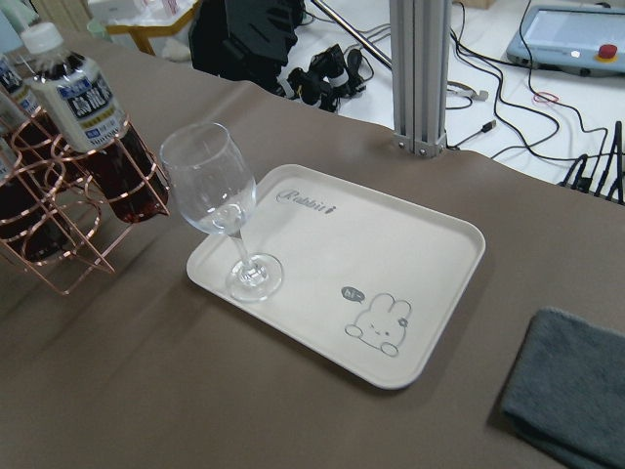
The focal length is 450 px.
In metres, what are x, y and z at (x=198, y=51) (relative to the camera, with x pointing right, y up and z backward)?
(-0.233, 0.369, -0.916)

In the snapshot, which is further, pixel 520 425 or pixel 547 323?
pixel 547 323

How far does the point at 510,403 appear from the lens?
1.258 ft

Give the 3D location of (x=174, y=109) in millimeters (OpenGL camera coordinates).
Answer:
(-252, 223, -817)

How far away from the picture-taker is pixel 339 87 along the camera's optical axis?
852 mm

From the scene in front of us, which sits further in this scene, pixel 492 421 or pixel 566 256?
pixel 566 256

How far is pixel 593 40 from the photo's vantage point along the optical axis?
861 mm

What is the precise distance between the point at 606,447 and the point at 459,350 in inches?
5.36

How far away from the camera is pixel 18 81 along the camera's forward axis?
535 mm

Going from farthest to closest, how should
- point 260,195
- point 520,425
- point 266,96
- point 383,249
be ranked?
point 266,96, point 260,195, point 383,249, point 520,425

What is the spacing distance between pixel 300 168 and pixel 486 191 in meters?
0.252

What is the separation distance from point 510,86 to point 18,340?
89.9 cm

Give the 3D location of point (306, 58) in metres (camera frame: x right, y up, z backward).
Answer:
(-0.018, 0.412, -1.063)

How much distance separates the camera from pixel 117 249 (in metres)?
0.611

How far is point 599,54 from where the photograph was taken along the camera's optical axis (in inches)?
32.17

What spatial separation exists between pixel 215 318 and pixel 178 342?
47 millimetres

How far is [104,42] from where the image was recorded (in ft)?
3.485

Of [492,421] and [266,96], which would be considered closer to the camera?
[492,421]

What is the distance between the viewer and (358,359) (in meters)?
0.451

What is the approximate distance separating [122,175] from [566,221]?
494 millimetres

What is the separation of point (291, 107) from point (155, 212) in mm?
341

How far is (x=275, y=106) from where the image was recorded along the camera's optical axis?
2.526 feet

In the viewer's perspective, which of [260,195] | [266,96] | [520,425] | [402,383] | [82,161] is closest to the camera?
[520,425]
